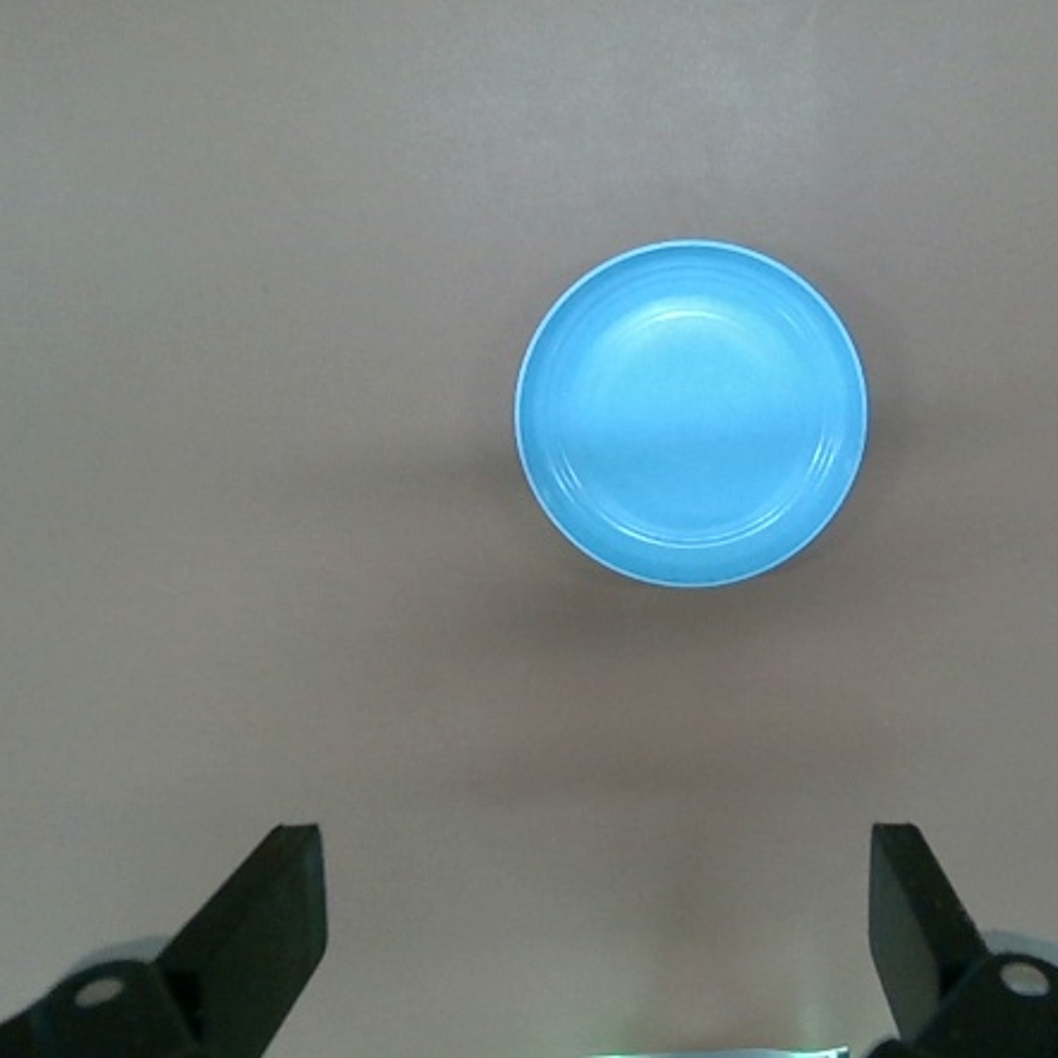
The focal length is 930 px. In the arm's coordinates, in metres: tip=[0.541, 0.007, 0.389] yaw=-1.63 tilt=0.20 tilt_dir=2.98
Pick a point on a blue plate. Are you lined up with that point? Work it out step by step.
Blue plate: pixel (690, 417)
Spot straight below the gripper: (652, 411)
Offset right in the image ≈ 0.021 m
Offset up in the image ≈ -0.004 m
Image right, in the arm's axes = (cos(yaw), sin(yaw)) = (cos(-1.63), sin(-1.63)) = (-0.059, -0.998)
Image up, in the arm's axes = (-sin(yaw), cos(yaw)) = (0.998, -0.059)
Move = offset right × image right + offset up × image up = 0.021 × (-0.059, -0.998) + (-0.004) × (0.998, -0.059) = (-0.005, -0.021) m
New position = tip + move = (0.541, 0.007) + (-0.005, -0.021) = (0.536, -0.014) m
Distance to move = √((-0.005)² + (-0.021)²) = 0.022 m
Lined up (within 0.02 m)? 0.022 ≥ 0.02, so no
